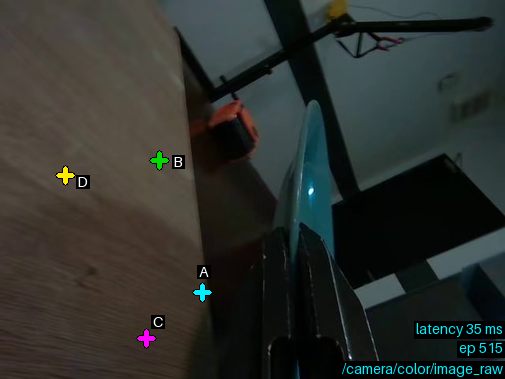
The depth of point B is 10.2 inches.
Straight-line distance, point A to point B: 4.4 inches.
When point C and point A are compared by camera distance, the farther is point A.
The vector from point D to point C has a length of 3.4 inches.
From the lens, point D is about 5.8 inches away.
